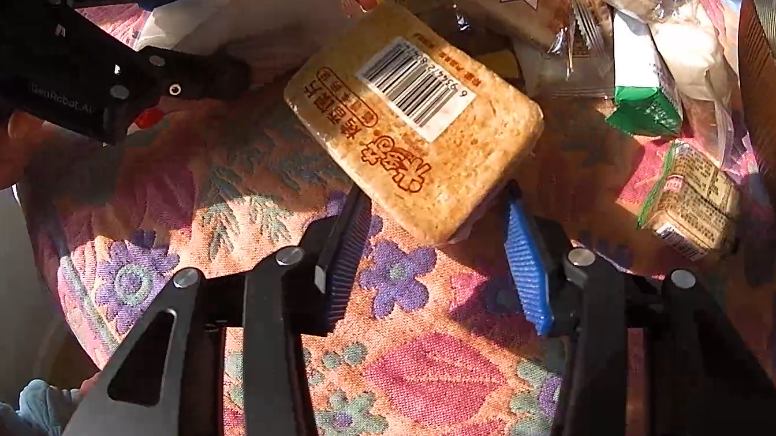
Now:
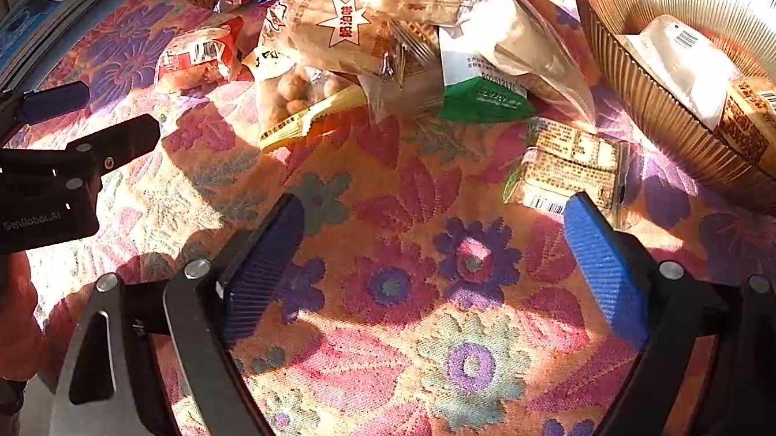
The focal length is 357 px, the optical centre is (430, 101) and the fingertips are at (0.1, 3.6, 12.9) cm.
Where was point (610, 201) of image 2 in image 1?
[727, 252]
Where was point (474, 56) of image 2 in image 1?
[656, 63]
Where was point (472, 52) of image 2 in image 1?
[655, 58]
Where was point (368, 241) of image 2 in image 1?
[493, 240]
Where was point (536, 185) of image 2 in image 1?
[675, 219]
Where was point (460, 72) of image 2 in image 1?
[635, 75]
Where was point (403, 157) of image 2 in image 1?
[544, 148]
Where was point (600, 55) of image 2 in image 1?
[749, 90]
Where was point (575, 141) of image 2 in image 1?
[713, 179]
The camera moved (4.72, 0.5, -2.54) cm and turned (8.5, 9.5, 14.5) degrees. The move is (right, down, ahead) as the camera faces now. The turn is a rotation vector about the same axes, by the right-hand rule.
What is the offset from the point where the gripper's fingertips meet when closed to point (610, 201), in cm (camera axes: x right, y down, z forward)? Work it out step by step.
Match in image 1: (727, 252)
Lens distortion: too large to triangulate
Depth ≈ 14.7 cm
Right of the camera ≈ 8.4 cm
Down from the camera ≈ 4.7 cm
Offset = (right, down, depth) − fingertips = (8.4, 4.7, 14.7) − (0.1, 3.6, 12.9) = (8.3, 1.1, 1.8) cm
Between the fingers? no
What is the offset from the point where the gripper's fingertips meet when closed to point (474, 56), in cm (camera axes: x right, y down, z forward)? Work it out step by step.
Match in image 1: (656, 63)
Lens distortion: too large to triangulate
Depth ≈ 17.3 cm
Right of the camera = (x − centre x) × depth ÷ focal length = (474 − 430) × 17.3 ÷ 357 = 2.1 cm
Down from the camera = (y − centre y) × depth ÷ focal length = (56 − 101) × 17.3 ÷ 357 = -2.2 cm
Offset = (right, down, depth) − fingertips = (2.1, -2.2, 17.3) − (0.1, 3.6, 12.9) = (2.0, -5.8, 4.4) cm
Between the fingers? no
